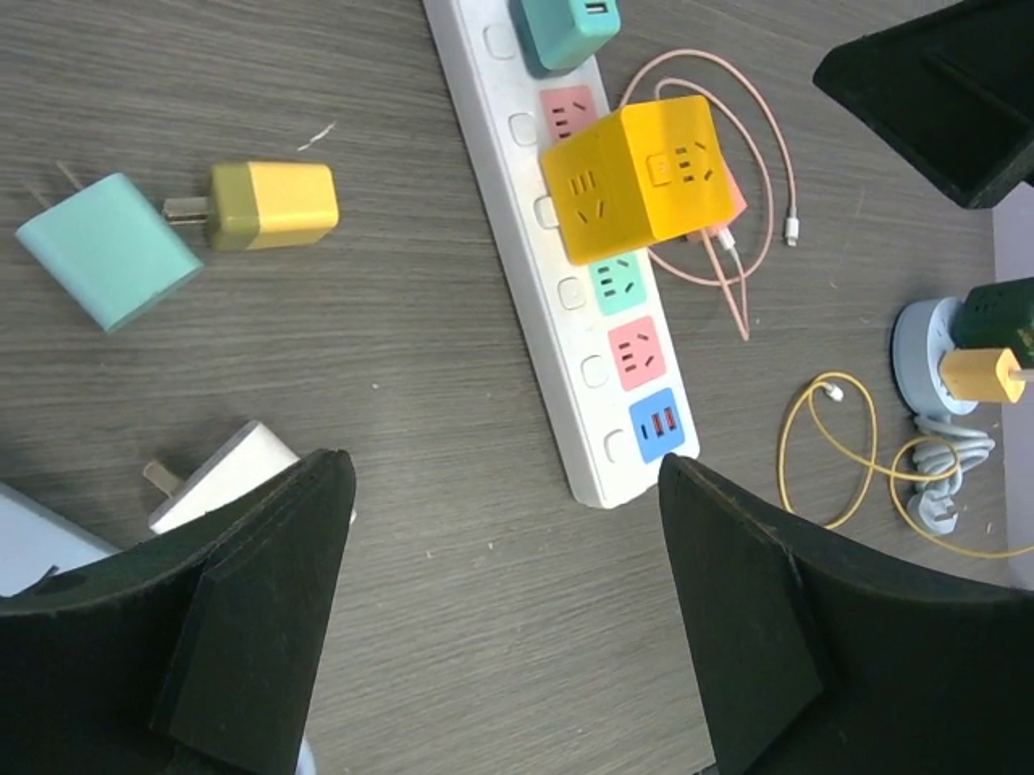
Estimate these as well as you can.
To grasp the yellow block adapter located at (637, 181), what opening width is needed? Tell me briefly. To grasp the yellow block adapter located at (637, 181), the gripper must open about 79 millimetres.
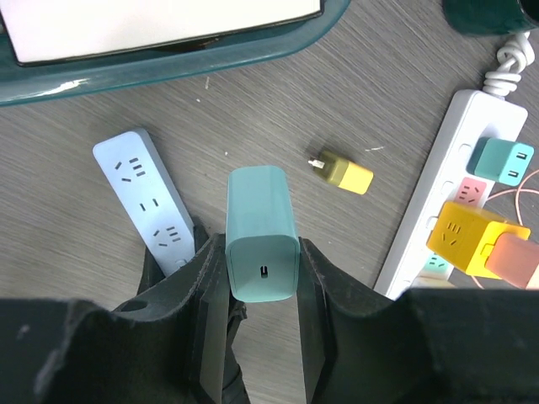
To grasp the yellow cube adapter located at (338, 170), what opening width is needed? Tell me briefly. To grasp the yellow cube adapter located at (338, 170), the gripper must open about 26 millimetres.
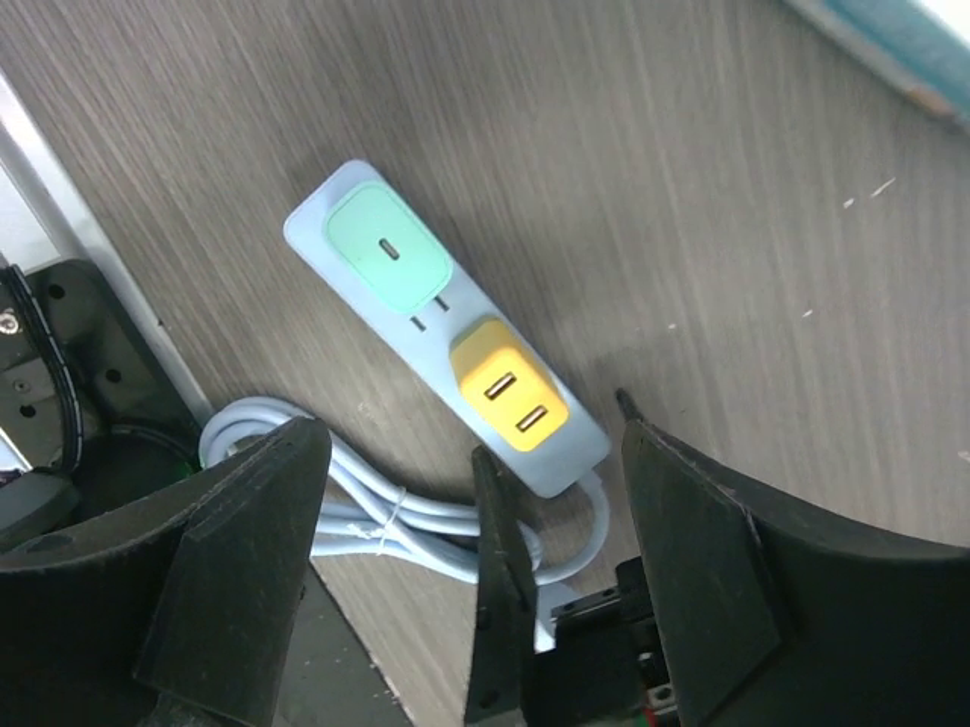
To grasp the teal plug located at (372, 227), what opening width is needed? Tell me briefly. To grasp the teal plug located at (372, 227), the gripper must open about 26 millimetres.
